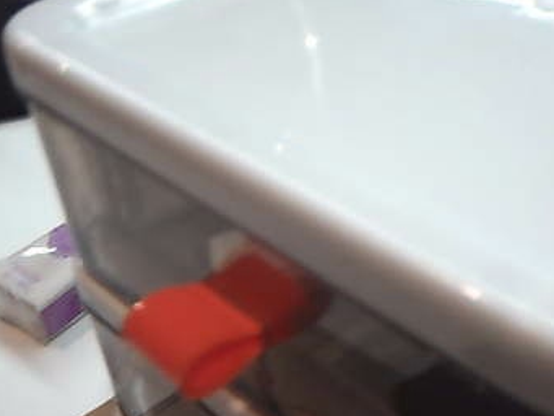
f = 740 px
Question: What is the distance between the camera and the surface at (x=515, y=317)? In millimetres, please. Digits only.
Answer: 68

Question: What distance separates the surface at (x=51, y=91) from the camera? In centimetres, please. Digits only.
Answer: 12.7

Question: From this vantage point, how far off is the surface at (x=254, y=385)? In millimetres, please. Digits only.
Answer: 122

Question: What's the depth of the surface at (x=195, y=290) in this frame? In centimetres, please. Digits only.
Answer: 11.0

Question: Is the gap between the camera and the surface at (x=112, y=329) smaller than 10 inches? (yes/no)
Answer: Yes

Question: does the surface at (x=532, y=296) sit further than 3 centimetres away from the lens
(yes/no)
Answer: Yes

